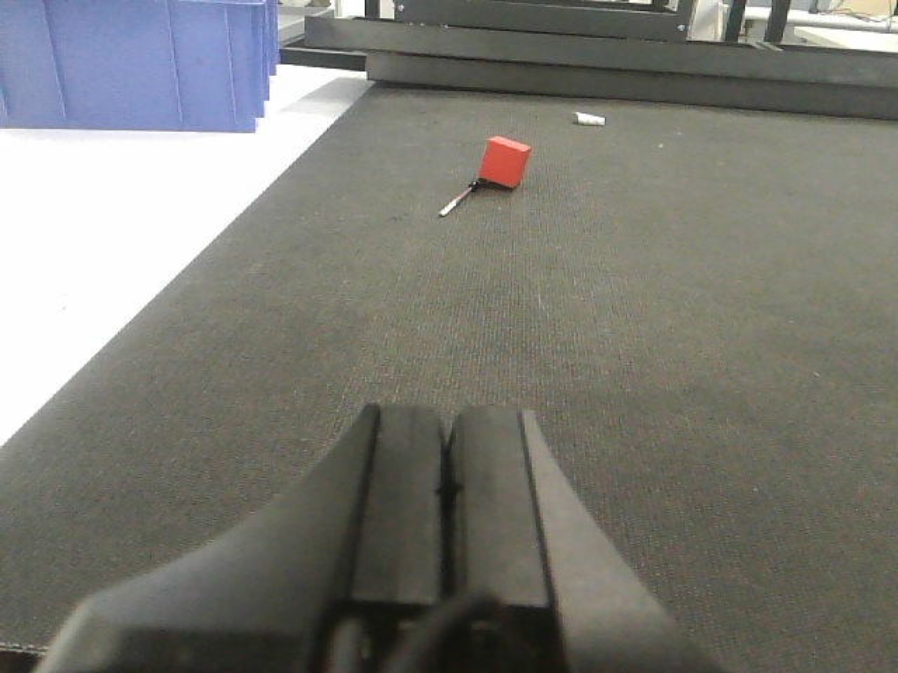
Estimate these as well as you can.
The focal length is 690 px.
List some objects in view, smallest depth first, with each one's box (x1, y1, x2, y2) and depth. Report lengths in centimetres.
red block: [478, 136, 532, 188]; 61.7 cm
blue plastic bin: [0, 0, 278, 132]; 85.4 cm

